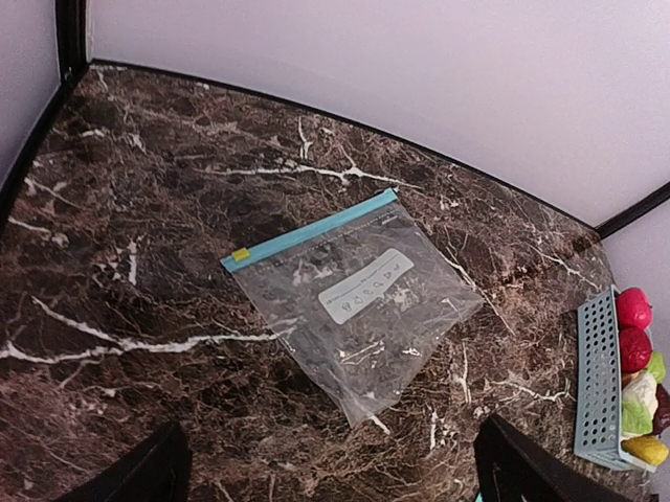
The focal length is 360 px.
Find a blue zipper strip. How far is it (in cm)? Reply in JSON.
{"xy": [273, 246], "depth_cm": 33.6}
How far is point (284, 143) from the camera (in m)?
0.401
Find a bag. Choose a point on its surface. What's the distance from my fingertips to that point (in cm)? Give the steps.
Where the fingertips would meet: at (334, 442), depth ≈ 9.2 cm
Bag: at (361, 297), depth ≈ 34.0 cm
Ahead = object depth − fingertip depth = 34.0 − 9.2 = 24.8 cm
Right of the fingertips ≈ 3.2 cm
Down from the fingertips ≈ -1.1 cm
Total distance = √(ahead² + right² + down²) = √(24.8² + 3.2² + (-1.1)²) = 25.0 cm
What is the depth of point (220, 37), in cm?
36.9
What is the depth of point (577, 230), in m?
0.677
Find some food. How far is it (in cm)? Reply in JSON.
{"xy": [633, 309], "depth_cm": 42.2}
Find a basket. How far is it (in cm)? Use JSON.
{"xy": [599, 386], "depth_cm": 40.4}
